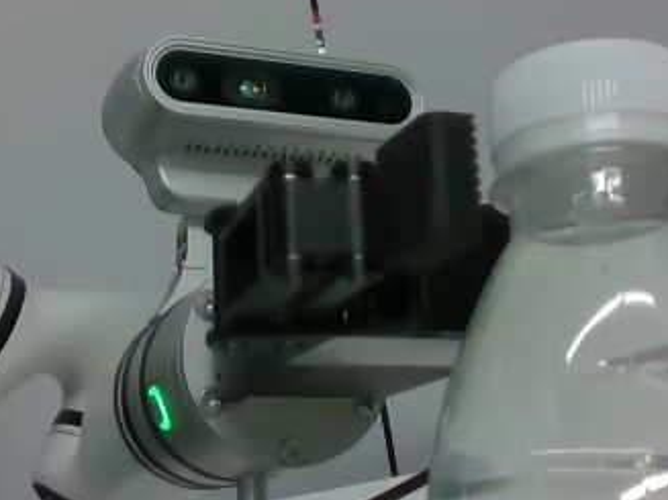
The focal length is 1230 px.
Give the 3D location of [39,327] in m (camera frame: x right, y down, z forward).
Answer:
(-0.091, 0.024, 0.385)

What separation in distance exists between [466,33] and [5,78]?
26.8 centimetres

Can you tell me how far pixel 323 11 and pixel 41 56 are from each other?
0.163 m

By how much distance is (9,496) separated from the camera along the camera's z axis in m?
0.758

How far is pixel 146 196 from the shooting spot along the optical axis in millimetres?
723

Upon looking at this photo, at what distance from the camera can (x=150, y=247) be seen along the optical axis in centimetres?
72.7

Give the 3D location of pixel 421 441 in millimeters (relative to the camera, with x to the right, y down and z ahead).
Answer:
(58, 126, 810)

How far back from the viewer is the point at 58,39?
704mm

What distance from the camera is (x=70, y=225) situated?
722 millimetres

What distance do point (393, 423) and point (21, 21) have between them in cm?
34.2

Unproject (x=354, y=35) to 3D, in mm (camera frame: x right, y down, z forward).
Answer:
(12, -126, 726)

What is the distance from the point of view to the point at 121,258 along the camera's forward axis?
28.66 inches

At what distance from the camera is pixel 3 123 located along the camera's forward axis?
71.1 cm

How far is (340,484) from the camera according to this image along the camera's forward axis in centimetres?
80.3

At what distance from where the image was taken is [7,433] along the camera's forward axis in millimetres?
747
